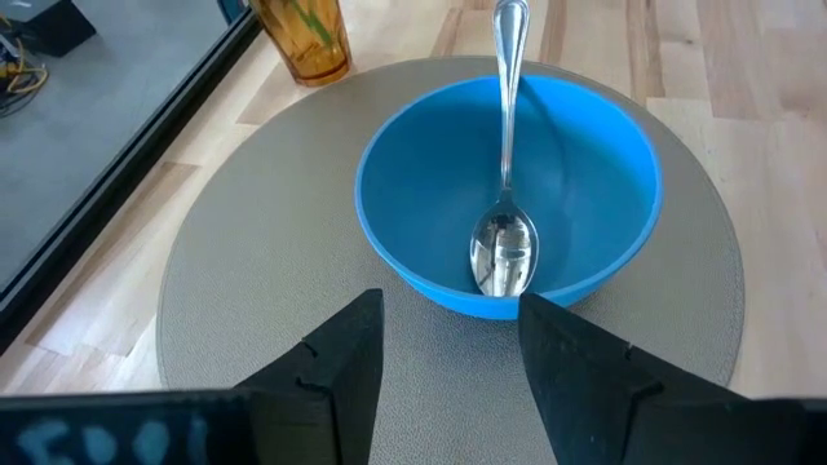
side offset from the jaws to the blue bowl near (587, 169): right by 9.0 centimeters
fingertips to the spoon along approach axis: 12.7 centimeters
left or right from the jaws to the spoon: right
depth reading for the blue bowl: 24.8 centimeters
